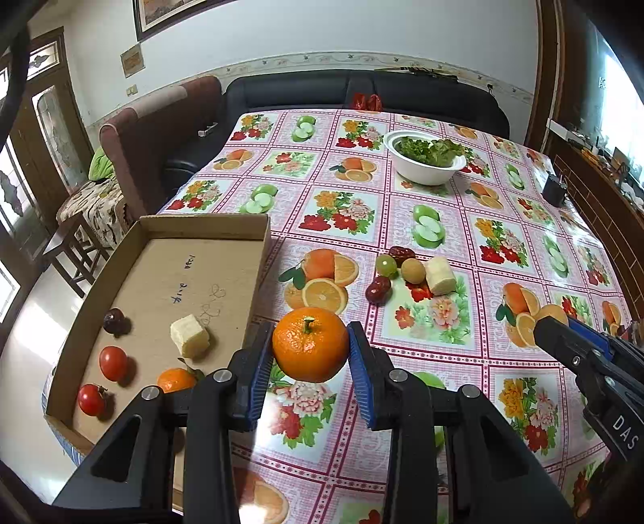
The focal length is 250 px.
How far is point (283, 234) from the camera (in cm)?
31.6
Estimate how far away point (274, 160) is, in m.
0.45
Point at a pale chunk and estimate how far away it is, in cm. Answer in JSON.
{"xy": [188, 333], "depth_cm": 18.8}
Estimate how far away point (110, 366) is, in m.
0.16
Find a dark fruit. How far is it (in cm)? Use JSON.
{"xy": [376, 293], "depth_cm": 23.2}
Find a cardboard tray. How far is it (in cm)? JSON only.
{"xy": [204, 260], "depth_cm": 28.3}
